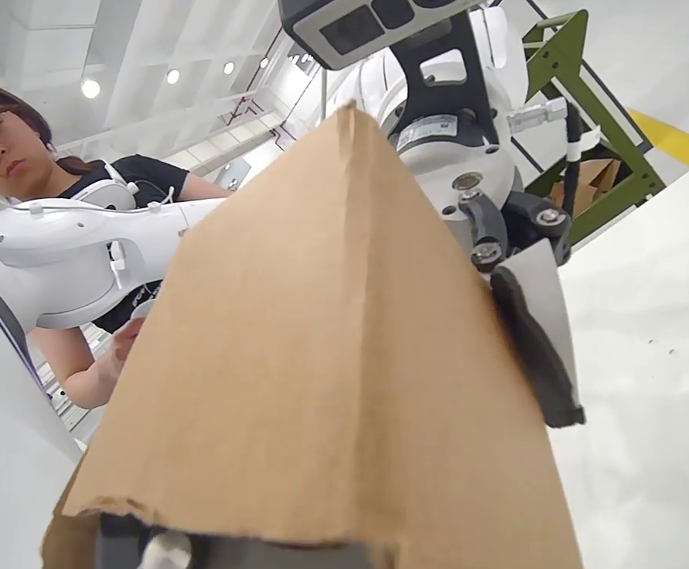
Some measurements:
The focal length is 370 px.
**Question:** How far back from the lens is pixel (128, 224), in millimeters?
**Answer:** Around 402 mm

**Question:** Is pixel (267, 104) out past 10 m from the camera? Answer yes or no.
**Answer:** No

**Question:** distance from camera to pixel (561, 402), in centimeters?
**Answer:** Around 10.1 cm

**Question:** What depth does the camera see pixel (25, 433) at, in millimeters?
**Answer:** Around 255 mm

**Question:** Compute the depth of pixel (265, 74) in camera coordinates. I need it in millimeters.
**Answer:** Around 5273 mm

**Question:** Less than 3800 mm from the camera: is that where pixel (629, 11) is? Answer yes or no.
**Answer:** Yes

